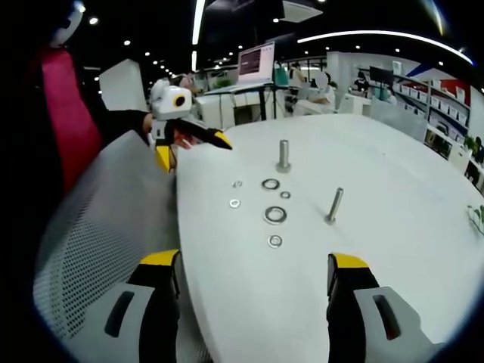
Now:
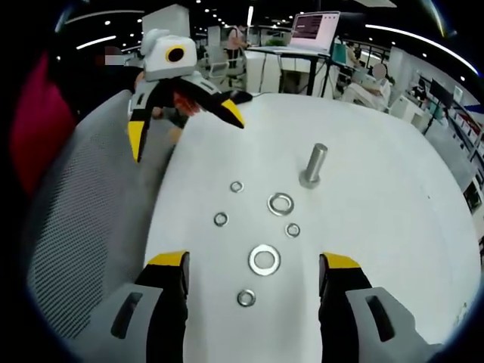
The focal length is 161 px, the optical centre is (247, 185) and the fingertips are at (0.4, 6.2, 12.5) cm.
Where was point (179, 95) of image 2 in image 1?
[178, 133]
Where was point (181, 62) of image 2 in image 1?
[183, 106]
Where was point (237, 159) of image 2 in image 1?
[231, 170]
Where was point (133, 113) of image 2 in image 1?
[156, 142]
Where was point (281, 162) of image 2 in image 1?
[261, 163]
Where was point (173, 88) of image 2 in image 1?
[174, 127]
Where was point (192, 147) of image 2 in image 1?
[192, 172]
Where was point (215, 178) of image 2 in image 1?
[218, 184]
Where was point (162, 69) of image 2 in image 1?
[171, 111]
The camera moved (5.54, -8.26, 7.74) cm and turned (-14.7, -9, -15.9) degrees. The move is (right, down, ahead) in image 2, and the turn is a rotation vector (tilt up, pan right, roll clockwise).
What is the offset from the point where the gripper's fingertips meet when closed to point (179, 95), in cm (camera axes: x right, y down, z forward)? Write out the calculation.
In image 1: (178, 133)
Lens distortion: too large to triangulate
Depth: about 21.7 cm
Right of the camera: about -11.2 cm
Down from the camera: about -14.7 cm
Offset = (right, down, depth) - fingertips = (-11.2, -14.7, 21.7) - (0.4, 6.2, 12.5) = (-11.6, -20.9, 9.2) cm
If I closed now, would that point be between the fingertips? no
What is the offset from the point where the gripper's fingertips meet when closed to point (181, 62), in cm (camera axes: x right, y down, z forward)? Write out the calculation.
In image 1: (183, 106)
Lens distortion: too large to triangulate
Depth: about 15.0 cm
Right of the camera: about -8.6 cm
Down from the camera: about -15.9 cm
Offset = (right, down, depth) - fingertips = (-8.6, -15.9, 15.0) - (0.4, 6.2, 12.5) = (-9.0, -22.1, 2.5) cm
If I closed now, would that point be between the fingertips? no
